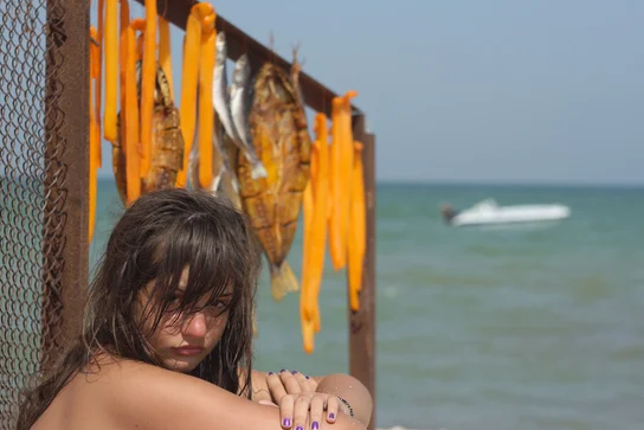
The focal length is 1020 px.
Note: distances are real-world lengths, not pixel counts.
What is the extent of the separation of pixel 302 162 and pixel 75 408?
2.51 metres

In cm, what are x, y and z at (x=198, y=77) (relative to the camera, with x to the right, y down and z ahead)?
(-45, -50, 372)

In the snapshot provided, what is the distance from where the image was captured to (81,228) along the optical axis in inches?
113

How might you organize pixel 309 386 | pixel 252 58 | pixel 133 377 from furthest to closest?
1. pixel 252 58
2. pixel 309 386
3. pixel 133 377

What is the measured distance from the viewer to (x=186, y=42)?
12.0 feet

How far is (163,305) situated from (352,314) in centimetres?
311

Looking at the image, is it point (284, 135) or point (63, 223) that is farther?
point (284, 135)

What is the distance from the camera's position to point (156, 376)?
75.7 inches

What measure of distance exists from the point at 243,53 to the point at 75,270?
1548 mm

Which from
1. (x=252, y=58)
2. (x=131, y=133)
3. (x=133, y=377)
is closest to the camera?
(x=133, y=377)

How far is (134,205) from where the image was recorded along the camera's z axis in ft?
6.98

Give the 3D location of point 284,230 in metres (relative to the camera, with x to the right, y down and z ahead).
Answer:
(-0.16, 0.06, 4.27)

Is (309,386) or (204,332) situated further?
(309,386)

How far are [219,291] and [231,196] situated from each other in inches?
77.8

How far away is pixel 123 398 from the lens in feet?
6.28

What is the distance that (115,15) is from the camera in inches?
127

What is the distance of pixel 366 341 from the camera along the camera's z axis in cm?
502

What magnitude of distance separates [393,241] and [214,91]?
26311 millimetres

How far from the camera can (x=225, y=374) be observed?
7.51 ft

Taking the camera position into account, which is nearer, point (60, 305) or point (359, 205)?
point (60, 305)

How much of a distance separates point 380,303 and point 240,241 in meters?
14.0

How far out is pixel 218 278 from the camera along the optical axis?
2.01 meters

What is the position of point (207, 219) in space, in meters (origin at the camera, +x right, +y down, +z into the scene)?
(-0.23, 0.01, 2.04)
